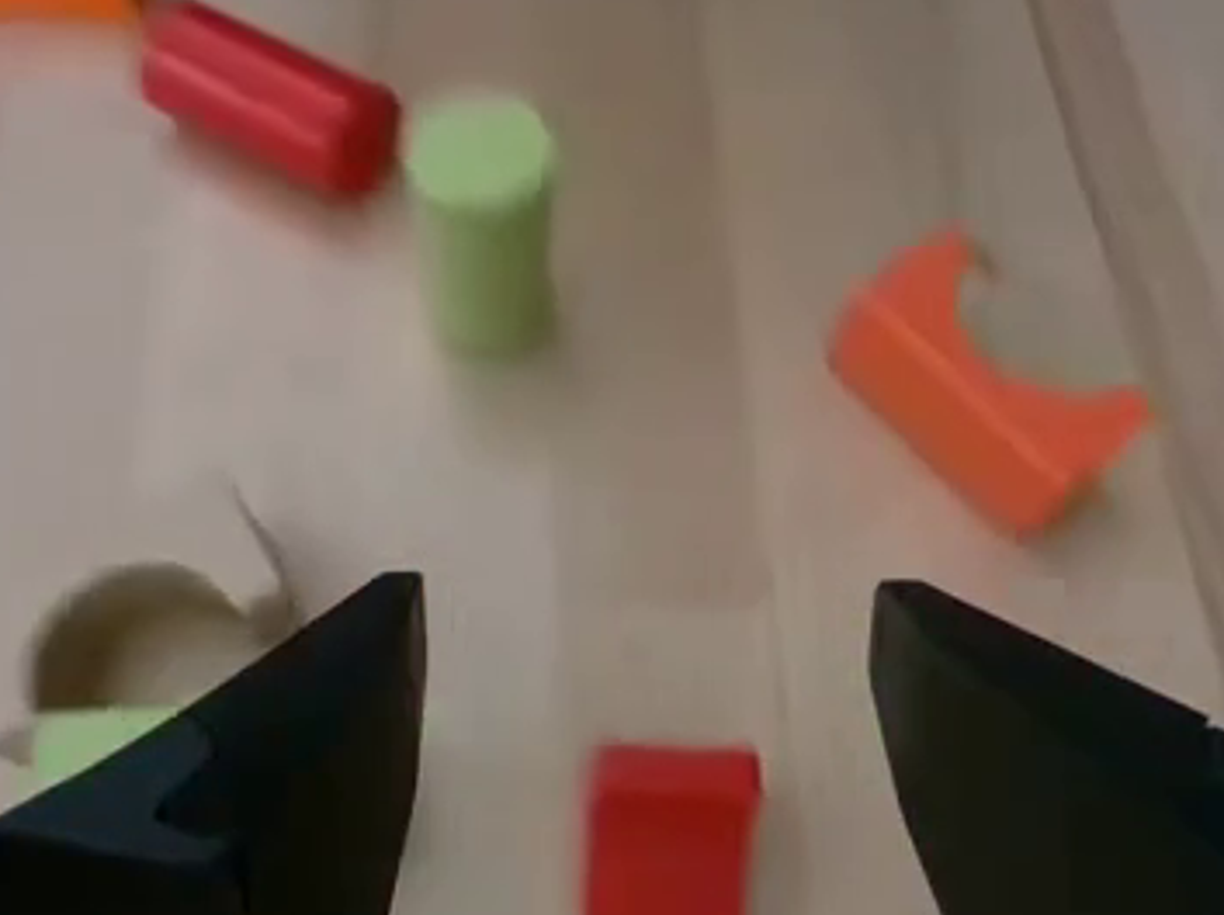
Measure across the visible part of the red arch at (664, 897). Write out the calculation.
Physical size ≈ 3.0 cm
Edge pixels: (583, 895), (746, 899)
Size in pixels = sqrt((746 - 583)^2 + (899 - 895)^2) = 163 px
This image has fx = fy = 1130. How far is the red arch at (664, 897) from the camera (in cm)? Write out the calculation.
Depth = focal length * physical size / size in pixels = 1130 * 3.0 / 163 = 20.8 cm
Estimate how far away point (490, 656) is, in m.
0.236
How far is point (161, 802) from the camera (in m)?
0.063
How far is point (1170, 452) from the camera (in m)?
0.256
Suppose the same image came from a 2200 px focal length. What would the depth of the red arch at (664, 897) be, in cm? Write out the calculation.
Depth = focal length * physical size / size in pixels = 2200 * 3.0 / 163 = 40.5 cm
